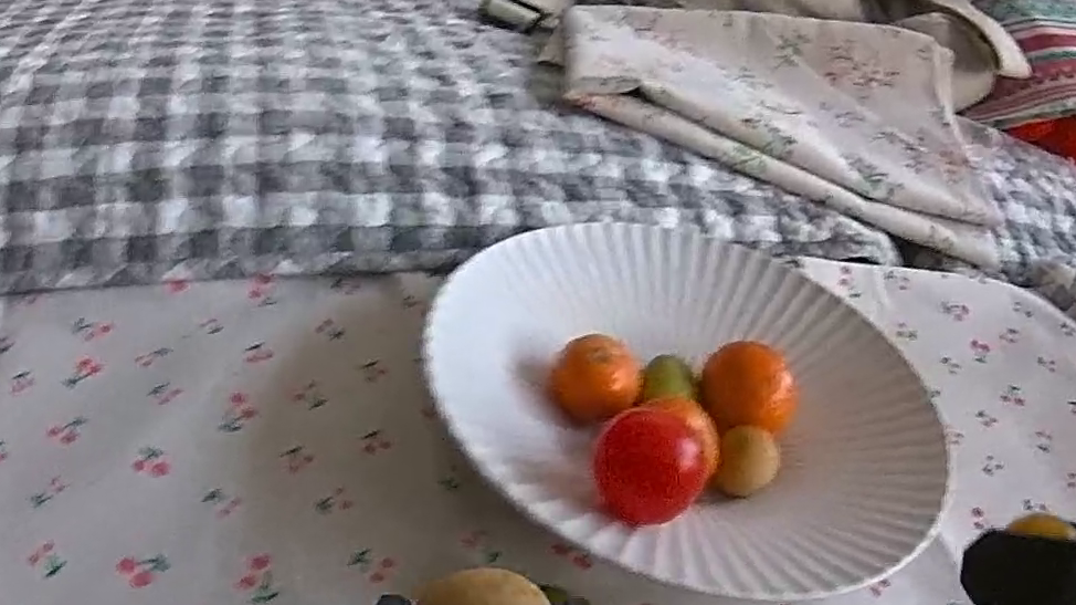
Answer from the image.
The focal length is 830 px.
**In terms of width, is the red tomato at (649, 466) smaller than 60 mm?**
yep

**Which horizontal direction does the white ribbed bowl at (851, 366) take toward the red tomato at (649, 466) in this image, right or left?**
left

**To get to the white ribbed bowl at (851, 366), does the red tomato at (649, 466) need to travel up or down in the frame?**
up

